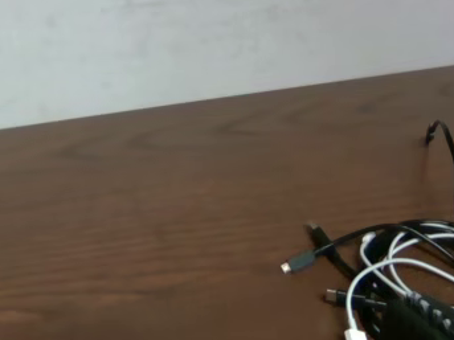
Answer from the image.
Would you say the coil @ (437, 277) is less than 10 cm from the gripper's fingertips? Answer yes or no.

no

